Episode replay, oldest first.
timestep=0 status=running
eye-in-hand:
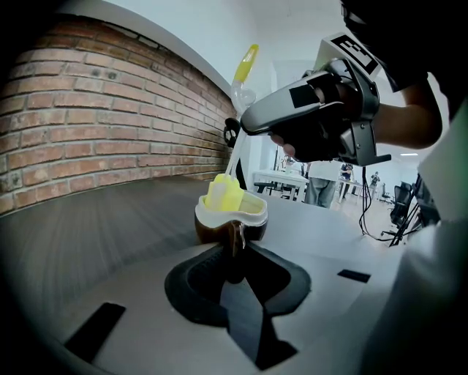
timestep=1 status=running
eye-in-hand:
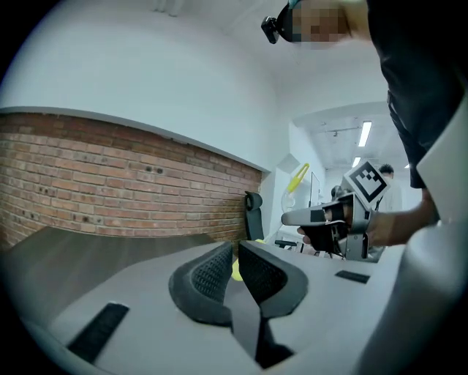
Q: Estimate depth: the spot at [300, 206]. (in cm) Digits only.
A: 202.0
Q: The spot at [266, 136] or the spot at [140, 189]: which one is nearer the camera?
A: spot at [140, 189]
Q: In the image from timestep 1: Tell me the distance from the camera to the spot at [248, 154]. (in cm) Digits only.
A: 95.7
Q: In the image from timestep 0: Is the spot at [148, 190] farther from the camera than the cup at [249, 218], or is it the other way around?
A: spot at [148, 190]
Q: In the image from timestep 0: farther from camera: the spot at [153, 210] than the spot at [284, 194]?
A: no
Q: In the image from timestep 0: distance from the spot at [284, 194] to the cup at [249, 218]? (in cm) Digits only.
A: 313.5
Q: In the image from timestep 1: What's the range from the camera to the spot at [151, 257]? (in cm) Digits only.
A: 39.5
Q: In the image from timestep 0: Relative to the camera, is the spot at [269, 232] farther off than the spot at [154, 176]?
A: no
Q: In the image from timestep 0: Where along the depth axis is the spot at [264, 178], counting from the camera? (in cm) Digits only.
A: 117.9
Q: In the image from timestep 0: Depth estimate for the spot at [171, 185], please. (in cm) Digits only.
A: 39.4
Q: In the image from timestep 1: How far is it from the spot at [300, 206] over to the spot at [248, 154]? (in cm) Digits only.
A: 175.0
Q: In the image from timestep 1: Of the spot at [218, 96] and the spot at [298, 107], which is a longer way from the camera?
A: spot at [298, 107]
